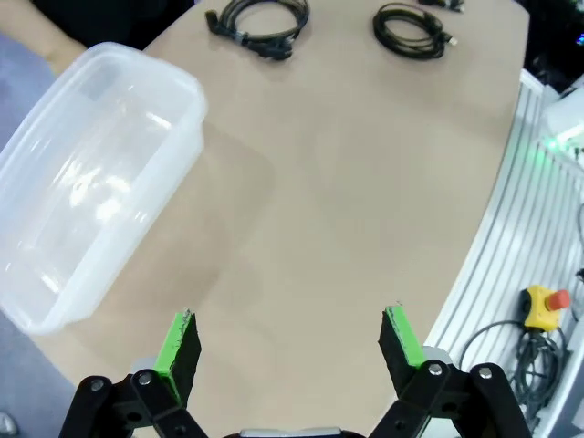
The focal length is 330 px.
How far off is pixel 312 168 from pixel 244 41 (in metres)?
0.241

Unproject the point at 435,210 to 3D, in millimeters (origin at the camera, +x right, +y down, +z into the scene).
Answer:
(198, -19, 424)

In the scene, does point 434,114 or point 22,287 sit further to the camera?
point 434,114

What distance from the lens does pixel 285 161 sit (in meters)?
0.428

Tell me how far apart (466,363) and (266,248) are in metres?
0.433

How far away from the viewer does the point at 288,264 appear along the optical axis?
0.395 meters

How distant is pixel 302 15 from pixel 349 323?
488 mm

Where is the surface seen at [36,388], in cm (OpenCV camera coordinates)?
(-118.8, 76.3, 106.5)

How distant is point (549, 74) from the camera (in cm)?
134.6

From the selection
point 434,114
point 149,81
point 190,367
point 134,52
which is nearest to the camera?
point 190,367

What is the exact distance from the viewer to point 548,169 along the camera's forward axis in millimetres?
628

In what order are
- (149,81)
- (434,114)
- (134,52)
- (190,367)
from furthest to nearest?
(434,114) > (149,81) > (134,52) > (190,367)

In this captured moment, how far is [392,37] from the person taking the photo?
48.2cm

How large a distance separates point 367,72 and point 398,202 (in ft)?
0.712

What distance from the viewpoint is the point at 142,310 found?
14.55 inches

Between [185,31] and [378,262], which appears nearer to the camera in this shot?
[378,262]

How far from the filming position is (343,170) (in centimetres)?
43.0

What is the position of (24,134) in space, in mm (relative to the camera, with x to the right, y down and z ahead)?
(-336, -113, 308)

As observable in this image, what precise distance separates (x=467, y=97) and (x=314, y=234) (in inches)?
14.32

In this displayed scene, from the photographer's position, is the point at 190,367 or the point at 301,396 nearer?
the point at 190,367

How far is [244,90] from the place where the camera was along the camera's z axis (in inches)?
17.84

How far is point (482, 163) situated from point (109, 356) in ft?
1.949

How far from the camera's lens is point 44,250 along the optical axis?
1.197ft
